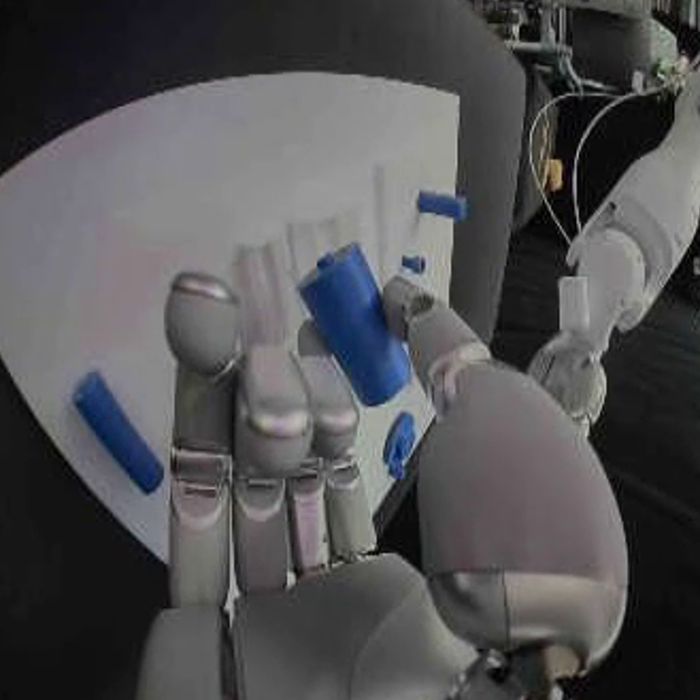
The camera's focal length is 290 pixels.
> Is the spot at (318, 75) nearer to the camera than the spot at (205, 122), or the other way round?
the spot at (205, 122)
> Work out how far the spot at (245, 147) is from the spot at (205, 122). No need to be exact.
1 in
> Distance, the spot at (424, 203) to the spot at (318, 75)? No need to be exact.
5 in
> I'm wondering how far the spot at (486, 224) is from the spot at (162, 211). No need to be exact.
19 in
